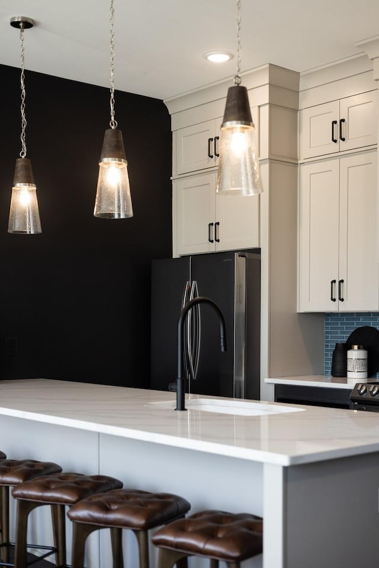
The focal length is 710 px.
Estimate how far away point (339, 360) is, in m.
4.629
